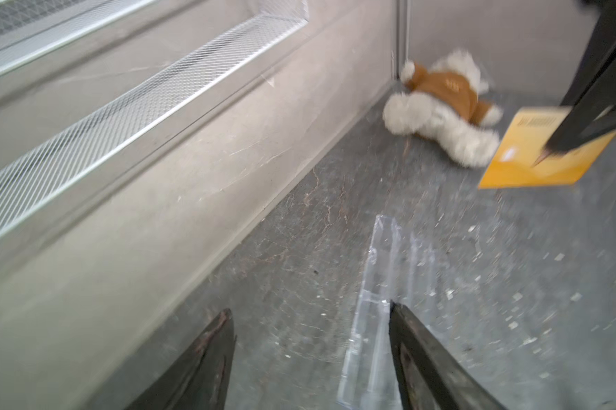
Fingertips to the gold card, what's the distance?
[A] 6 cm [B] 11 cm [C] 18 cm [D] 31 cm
[C] 18 cm
